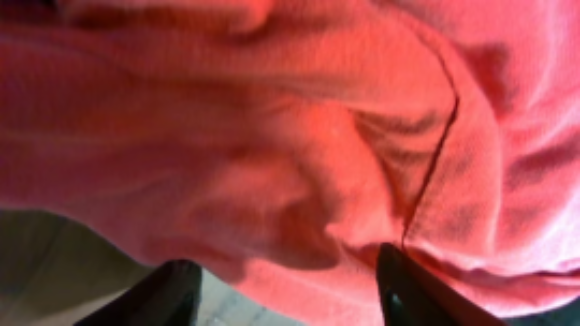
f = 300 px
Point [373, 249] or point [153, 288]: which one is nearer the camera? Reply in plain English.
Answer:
Should be point [153, 288].
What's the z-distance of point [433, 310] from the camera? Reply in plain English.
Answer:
Somewhere near 6.0 centimetres.
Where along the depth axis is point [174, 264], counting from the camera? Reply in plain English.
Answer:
7.8 centimetres, roughly.
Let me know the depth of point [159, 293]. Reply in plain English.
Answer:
Point [159, 293] sits about 6.6 centimetres away.
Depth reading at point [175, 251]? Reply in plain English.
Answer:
10.3 centimetres, roughly.
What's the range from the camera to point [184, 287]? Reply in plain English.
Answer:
Depth: 8.0 centimetres.
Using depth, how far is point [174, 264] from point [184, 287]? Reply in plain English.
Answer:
They're about 0.8 centimetres apart.
